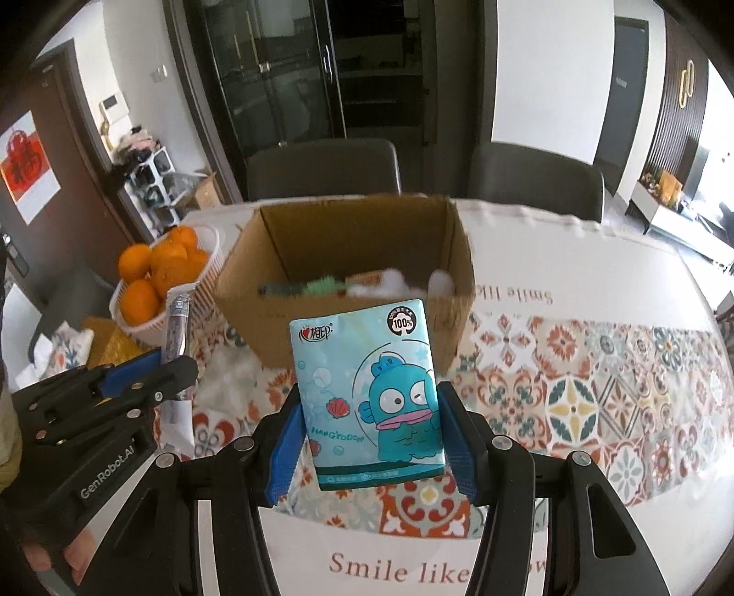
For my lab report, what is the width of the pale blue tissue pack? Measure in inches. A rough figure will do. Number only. 2
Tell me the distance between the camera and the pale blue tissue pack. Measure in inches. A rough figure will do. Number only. 4
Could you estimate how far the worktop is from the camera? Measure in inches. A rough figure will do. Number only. 12
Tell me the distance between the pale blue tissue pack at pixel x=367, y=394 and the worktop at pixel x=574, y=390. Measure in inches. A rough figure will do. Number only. 13
